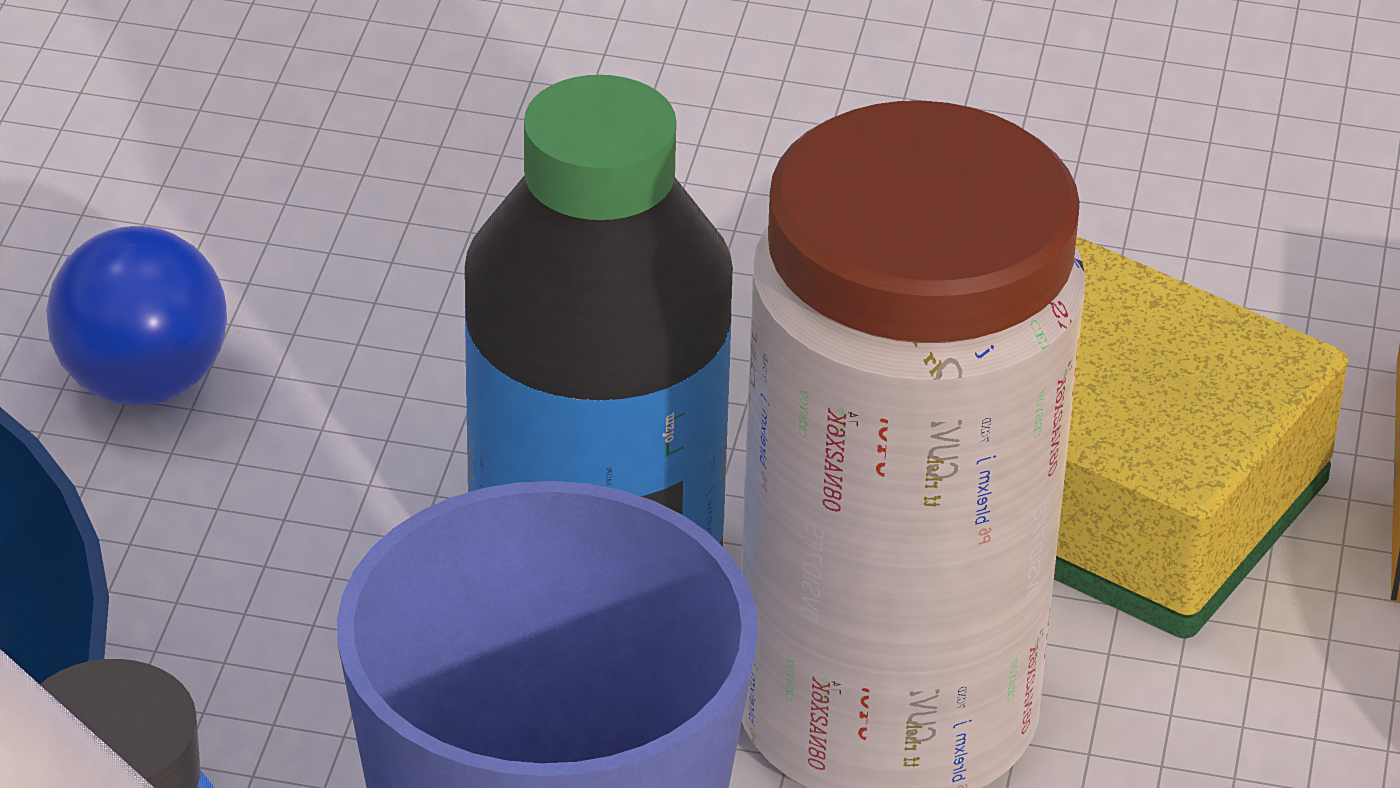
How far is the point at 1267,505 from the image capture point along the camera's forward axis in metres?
0.920

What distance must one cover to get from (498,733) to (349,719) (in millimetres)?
77

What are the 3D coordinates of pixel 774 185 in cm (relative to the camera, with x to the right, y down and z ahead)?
(1.4, -3.9, 80.3)

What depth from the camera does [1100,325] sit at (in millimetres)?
932

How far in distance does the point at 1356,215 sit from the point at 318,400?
25.3 cm

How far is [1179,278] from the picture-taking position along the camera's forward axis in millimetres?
1004

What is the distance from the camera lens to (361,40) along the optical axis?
1.067m

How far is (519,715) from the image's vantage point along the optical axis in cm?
82.0

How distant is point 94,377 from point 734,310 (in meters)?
0.150

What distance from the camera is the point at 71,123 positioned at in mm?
1039

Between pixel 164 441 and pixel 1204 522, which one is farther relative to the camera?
pixel 164 441

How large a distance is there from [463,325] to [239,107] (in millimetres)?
99

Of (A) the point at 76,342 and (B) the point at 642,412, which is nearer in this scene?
(B) the point at 642,412

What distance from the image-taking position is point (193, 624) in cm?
91.0

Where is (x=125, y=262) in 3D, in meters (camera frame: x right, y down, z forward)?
(-0.125, -0.029, 0.938)

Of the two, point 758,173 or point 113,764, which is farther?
point 758,173

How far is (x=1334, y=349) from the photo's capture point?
92.8cm

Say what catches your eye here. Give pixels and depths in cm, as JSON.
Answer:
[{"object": "jar", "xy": [907, 444], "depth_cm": 80.2}]
